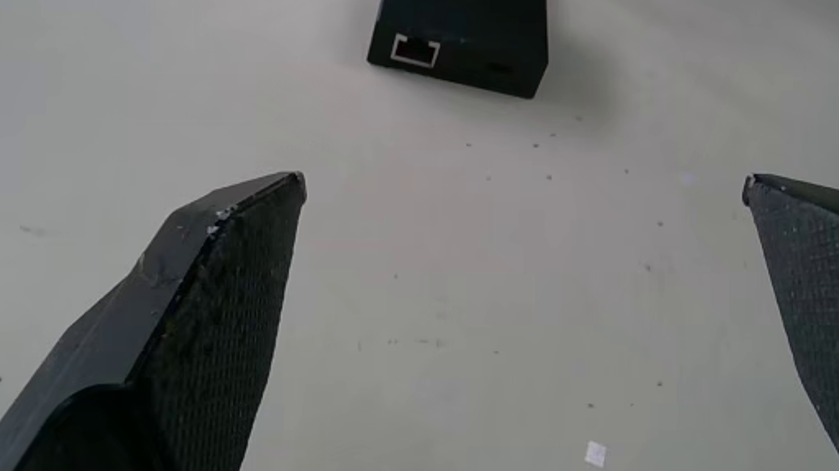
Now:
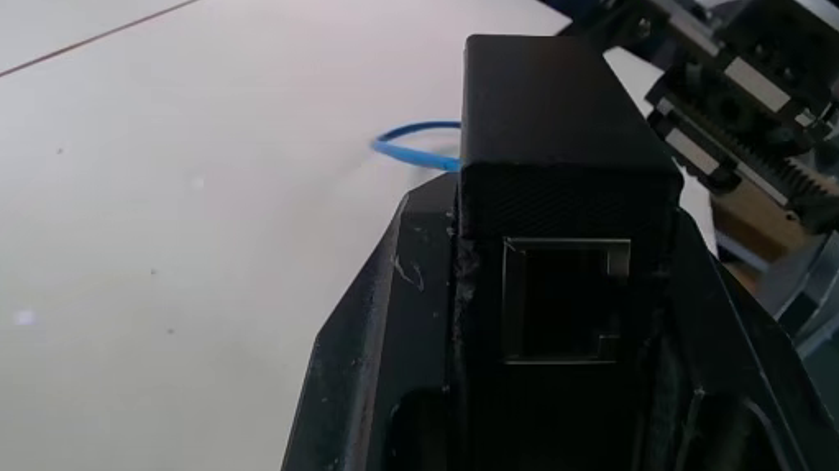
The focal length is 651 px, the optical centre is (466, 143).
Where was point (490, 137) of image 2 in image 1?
on the gripper
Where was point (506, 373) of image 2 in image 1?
moved
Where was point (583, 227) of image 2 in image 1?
moved
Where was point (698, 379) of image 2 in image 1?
on the gripper
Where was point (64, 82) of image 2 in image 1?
out of view
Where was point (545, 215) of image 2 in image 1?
moved
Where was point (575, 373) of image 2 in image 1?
moved
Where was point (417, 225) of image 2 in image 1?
on the gripper
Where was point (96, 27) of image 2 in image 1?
out of view
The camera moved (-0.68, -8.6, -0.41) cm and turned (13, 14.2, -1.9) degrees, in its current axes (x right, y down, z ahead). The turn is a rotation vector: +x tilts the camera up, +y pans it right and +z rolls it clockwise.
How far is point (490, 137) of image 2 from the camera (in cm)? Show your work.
Match in image 1: it moves with the camera, so can't triangulate
Estimated depth ≈ 7.0 cm
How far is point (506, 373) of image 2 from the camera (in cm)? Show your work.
Match in image 1: it moved, so can't triangulate
Estimated depth ≈ 6.7 cm
